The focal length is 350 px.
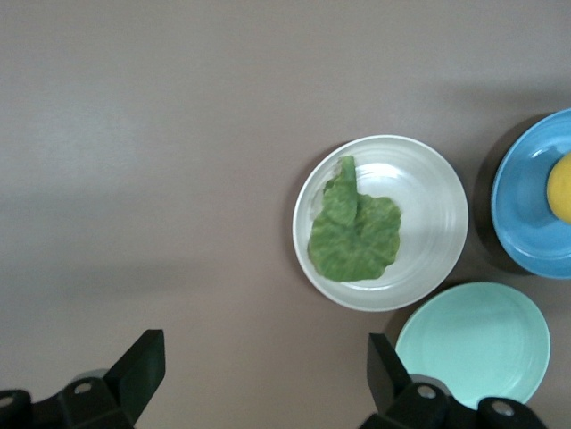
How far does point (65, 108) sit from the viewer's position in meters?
0.360

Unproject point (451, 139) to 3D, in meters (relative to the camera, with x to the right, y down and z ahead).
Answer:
(0.187, -0.090, 0.395)

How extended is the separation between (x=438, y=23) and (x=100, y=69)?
36.2 centimetres

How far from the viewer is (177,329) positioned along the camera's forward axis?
0.413m

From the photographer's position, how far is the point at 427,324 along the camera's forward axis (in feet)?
1.398

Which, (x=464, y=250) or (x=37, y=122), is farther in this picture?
(x=464, y=250)

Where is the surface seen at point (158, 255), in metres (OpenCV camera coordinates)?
(-0.149, 0.042, 0.395)

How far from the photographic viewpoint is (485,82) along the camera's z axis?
38.6 centimetres

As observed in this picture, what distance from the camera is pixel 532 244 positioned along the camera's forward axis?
0.412 meters

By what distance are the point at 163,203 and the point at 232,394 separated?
253 millimetres

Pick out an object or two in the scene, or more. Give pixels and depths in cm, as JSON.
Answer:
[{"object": "lettuce", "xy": [356, 232], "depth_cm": 39.0}]

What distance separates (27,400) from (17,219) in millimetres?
359

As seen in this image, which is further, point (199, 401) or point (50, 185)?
point (199, 401)

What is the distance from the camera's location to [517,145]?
378mm

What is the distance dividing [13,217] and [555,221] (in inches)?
24.47

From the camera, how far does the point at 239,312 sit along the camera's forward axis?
0.415m

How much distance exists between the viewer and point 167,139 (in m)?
0.373

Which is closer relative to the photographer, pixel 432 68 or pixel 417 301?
pixel 432 68
